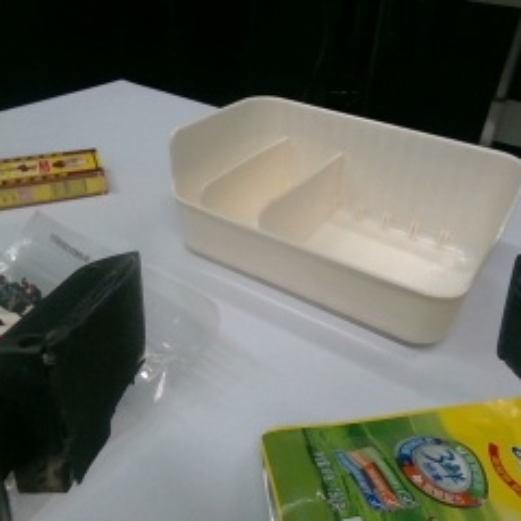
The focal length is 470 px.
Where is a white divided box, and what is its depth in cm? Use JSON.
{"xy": [348, 213], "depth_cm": 42.2}
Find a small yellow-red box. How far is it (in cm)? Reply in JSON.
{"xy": [33, 181], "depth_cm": 41.9}
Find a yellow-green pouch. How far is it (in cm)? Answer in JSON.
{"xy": [446, 465], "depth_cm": 21.6}
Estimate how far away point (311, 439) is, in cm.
22.5
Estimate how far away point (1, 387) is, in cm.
6.5
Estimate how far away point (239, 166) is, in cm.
37.0
